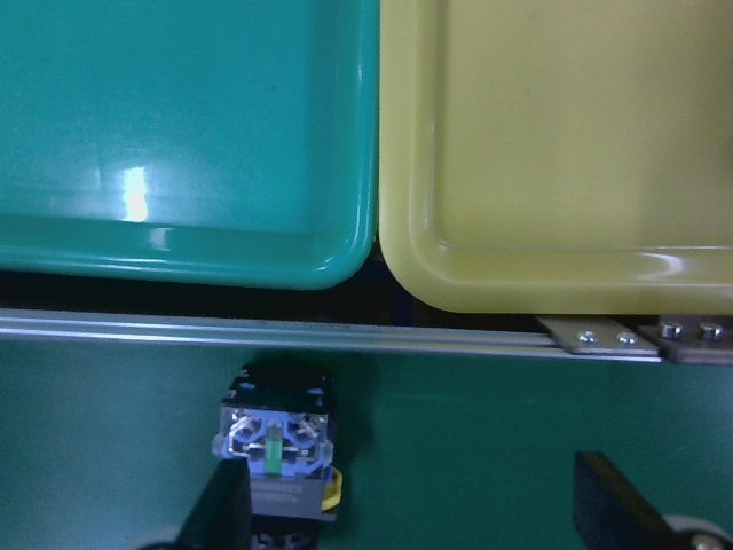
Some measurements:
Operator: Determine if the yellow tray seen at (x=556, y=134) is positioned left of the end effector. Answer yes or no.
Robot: no
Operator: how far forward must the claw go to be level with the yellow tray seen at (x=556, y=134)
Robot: about 3.5 in
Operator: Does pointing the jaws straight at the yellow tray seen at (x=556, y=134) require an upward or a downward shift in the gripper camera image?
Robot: up
